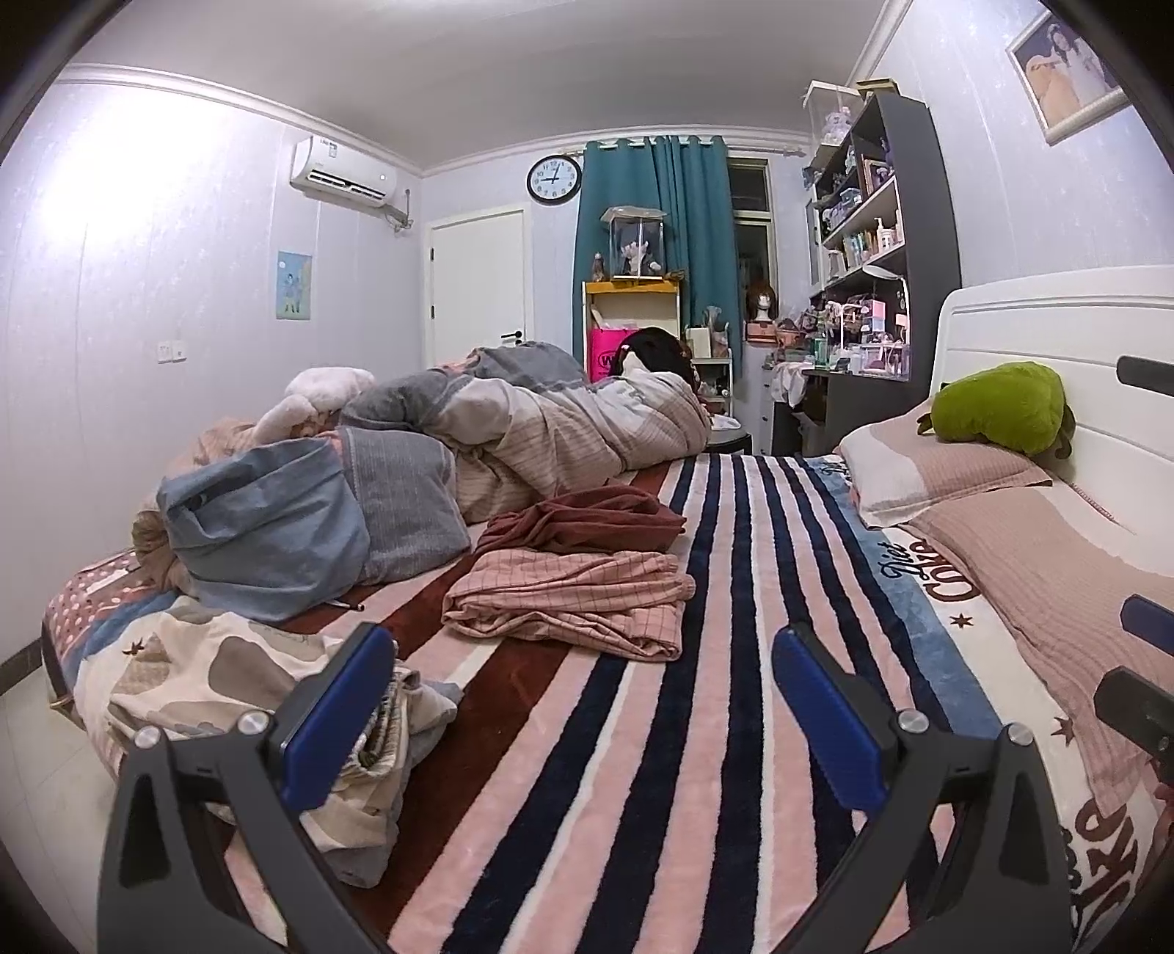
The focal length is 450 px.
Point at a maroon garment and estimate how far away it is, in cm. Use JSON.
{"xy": [613, 518], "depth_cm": 61.7}
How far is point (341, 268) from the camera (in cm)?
239.5
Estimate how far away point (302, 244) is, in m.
2.019
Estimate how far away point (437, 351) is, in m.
3.421
